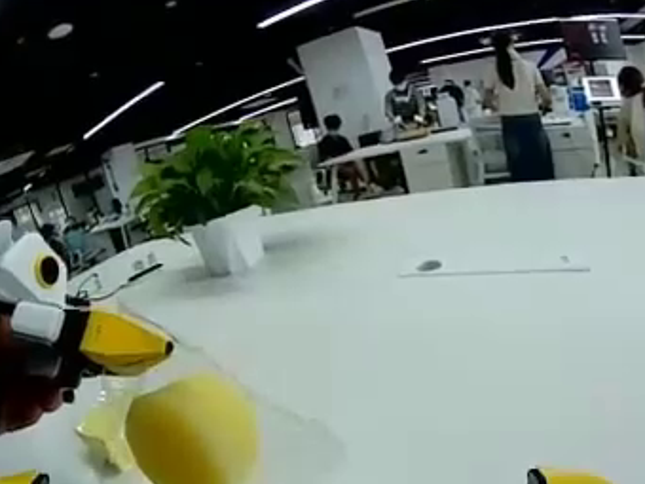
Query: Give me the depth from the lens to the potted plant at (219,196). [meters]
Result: 0.799 m
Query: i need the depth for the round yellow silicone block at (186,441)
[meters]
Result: 0.168 m
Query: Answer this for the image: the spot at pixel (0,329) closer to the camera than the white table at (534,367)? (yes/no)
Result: yes
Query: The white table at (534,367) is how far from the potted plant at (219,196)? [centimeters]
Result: 66.3 cm
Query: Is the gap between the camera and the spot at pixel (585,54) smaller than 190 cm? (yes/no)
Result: no
